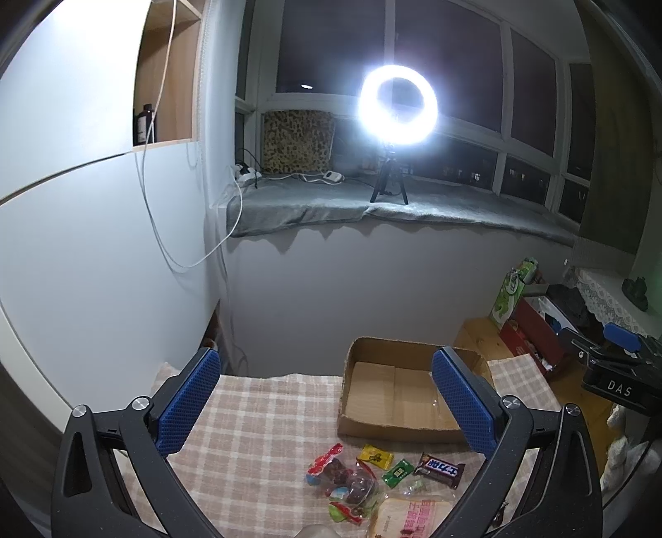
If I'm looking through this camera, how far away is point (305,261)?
78.2 cm.
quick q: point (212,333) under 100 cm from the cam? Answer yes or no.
yes
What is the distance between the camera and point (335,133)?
About 120.8 cm from the camera.
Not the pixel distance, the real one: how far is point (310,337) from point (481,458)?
Somewhere around 73.7 cm.
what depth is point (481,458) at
27.3 cm or so.
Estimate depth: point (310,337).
Depth: 93.7 cm.
